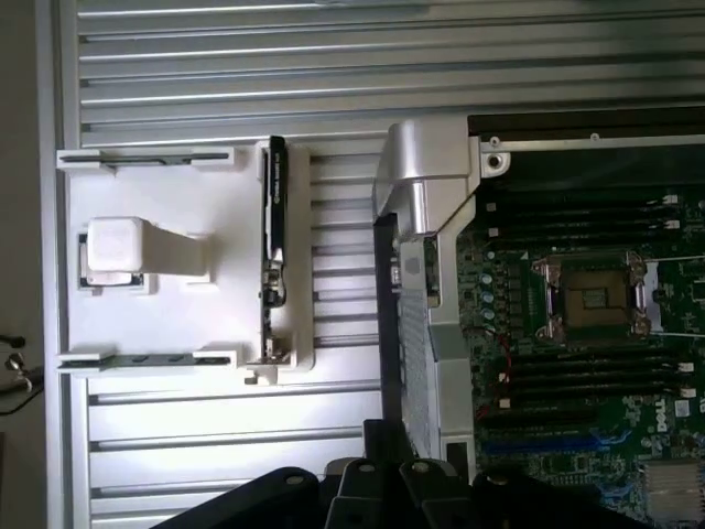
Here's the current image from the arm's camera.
nearer of point column 633, row 413 and point column 437, row 451:
point column 437, row 451
depth of the processor socket at column 594, row 297:
36.2 centimetres
depth at the ram at column 167, row 159:
35.9 centimetres
range delta point column 550, row 258 minus point column 552, row 136:
15.0 centimetres
the ram at column 167, row 159 → the processor socket at column 594, row 297 length:
37.5 centimetres
depth to point column 170, row 77:
38.5 centimetres
depth reading for point column 198, row 243:
35.6 centimetres
